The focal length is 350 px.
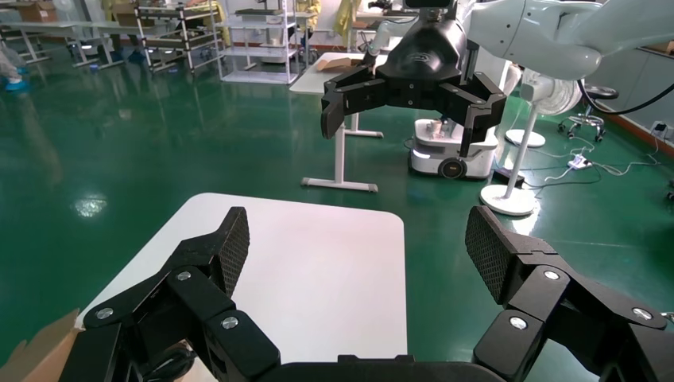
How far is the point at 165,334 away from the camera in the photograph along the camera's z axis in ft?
0.34

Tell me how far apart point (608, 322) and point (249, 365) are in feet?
0.31

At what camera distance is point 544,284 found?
0.326 ft

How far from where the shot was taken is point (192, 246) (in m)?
0.12

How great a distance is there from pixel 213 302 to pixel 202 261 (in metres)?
0.03

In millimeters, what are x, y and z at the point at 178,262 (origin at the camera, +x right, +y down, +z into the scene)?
(-53, 22, 114)

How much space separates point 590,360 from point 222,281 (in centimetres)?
11.8

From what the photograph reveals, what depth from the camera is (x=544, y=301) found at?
93 mm

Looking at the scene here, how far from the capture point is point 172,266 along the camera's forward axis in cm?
11.3

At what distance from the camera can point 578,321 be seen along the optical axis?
0.324 ft

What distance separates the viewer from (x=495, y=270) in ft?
0.43

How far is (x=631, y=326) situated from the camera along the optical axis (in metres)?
0.09

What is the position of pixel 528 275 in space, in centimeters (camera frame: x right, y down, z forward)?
(6.3, 2.7, 11.4)

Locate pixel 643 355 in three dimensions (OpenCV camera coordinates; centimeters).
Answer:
(6.9, 3.6, 7.7)

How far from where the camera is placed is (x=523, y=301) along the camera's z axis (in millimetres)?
93
